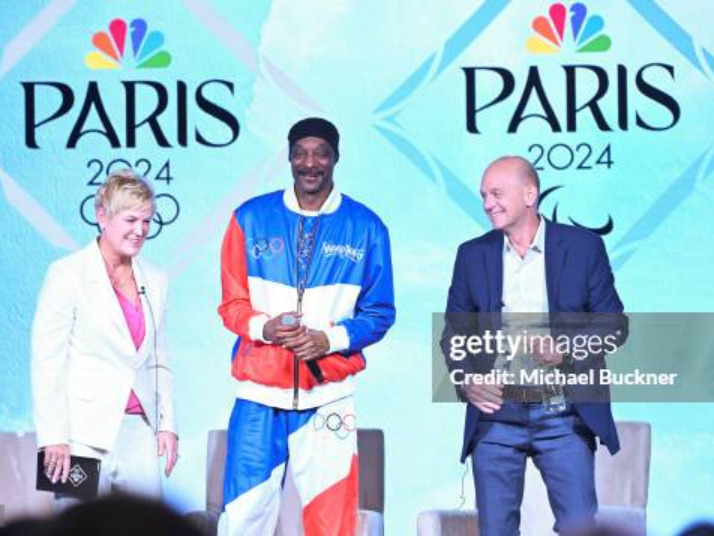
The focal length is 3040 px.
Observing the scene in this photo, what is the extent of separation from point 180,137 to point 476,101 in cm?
110

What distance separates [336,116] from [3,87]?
1239 mm

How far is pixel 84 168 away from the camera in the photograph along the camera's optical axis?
36.5ft

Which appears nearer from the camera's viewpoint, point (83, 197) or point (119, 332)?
point (119, 332)

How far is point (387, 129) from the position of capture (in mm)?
11094

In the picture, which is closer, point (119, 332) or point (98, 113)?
point (119, 332)

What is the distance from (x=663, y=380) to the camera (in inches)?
428

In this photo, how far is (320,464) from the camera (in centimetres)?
950

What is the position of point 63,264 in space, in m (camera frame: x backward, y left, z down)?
(-9.70, 0.94, -0.01)

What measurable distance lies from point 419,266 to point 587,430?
1.64 m

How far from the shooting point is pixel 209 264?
11.1 meters

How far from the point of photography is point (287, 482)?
978cm

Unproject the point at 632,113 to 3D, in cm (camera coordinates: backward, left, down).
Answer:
(-1104, -100, -56)

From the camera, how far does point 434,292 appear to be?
1103 cm

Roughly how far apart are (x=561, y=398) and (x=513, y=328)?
1.06 feet

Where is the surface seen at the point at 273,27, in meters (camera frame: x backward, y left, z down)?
(-11.17, 0.31, -0.88)

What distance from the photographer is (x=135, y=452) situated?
9.26 meters

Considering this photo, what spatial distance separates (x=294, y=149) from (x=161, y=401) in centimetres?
103

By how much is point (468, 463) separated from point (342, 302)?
1.46 m

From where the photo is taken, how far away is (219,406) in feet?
36.1
